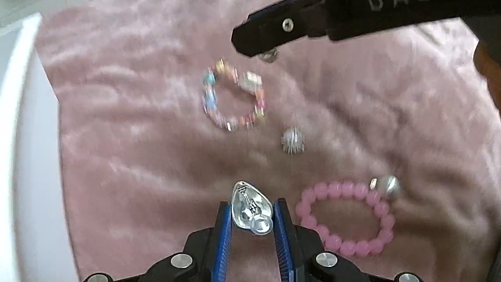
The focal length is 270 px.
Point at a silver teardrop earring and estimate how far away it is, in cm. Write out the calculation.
Location: (251, 211)
Edges: (251, 185), (251, 232)
Span in pixels = 232 − 185 = 47 px
Actual span ≈ 2.2 cm
Depth = focal length × actual span ÷ span in pixels = 270 × 2.2 ÷ 47 = 12.6 cm
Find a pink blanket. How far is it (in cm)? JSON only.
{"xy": [138, 154], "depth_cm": 21.0}
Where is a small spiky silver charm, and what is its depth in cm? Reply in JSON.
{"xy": [293, 141], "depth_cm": 23.5}
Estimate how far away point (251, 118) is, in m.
0.25
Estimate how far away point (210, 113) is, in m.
0.25
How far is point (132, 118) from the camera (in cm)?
23.1
